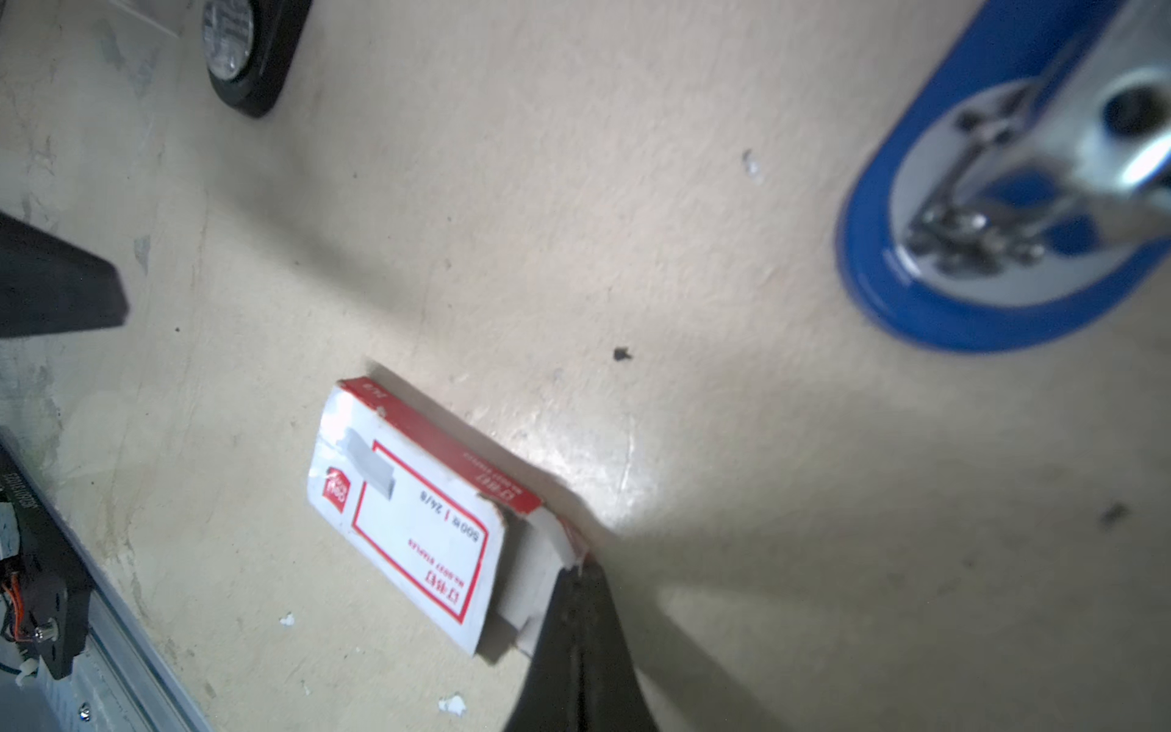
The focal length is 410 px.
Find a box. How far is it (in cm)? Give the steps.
Pixel: (424, 507)
Edge pixels: (390, 580), (478, 455)
Size in the image = sqrt((478 - 390)^2 + (580 - 455)^2) = 153 px
True size ≈ 4.1 cm
Distance from the camera = focal length * true size / size in the image = 410 * 4.1 / 153 = 11.0 cm
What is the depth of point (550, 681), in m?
0.06
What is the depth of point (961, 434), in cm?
6.9
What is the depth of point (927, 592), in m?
0.07
